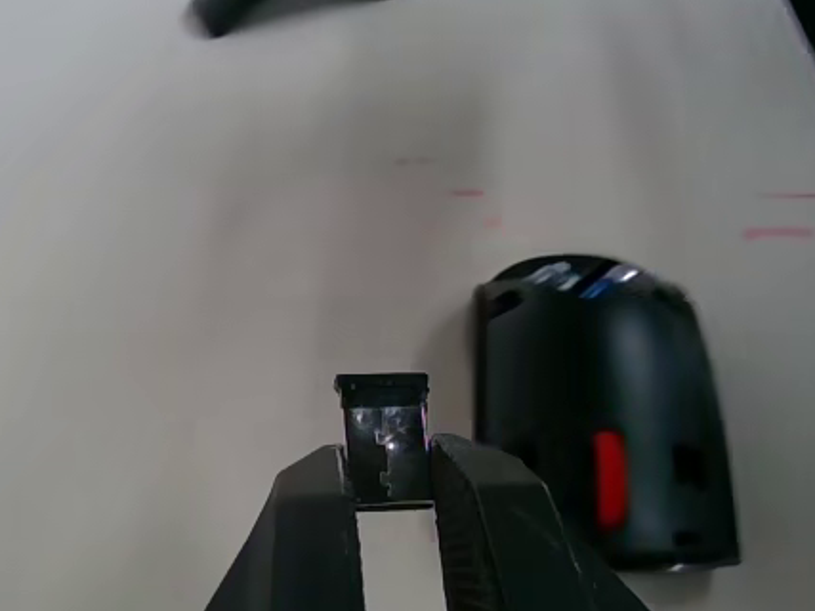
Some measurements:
**Question:** What's the depth to the receiver?
**Answer:** 101 mm

**Question:** the receiver, width
**Answer:** 11 mm

**Question:** Check the length of the receiver.
**Answer:** 18 mm

